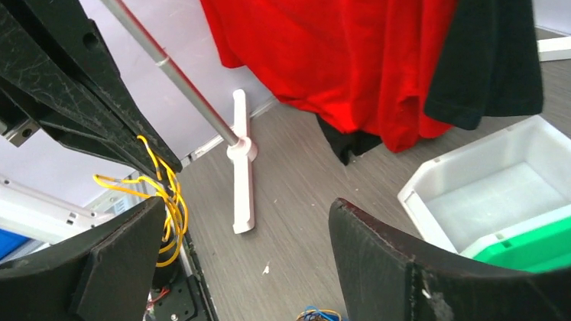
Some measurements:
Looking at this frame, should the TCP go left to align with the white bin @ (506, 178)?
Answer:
no
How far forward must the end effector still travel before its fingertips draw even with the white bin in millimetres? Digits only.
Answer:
180
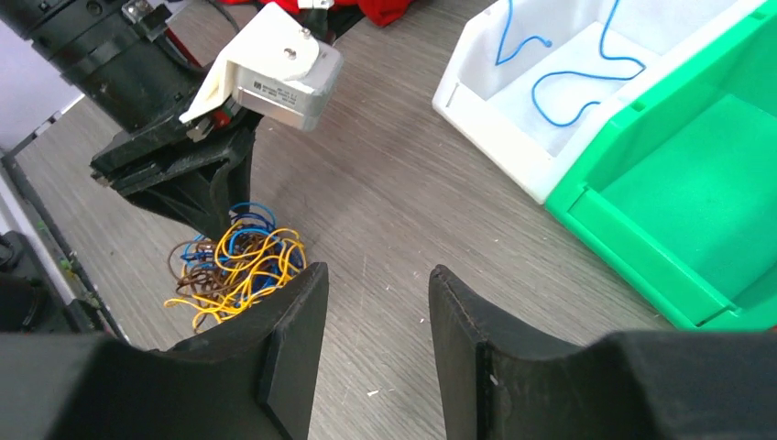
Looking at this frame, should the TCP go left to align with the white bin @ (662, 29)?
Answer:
no
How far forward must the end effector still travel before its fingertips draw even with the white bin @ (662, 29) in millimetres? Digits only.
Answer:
222
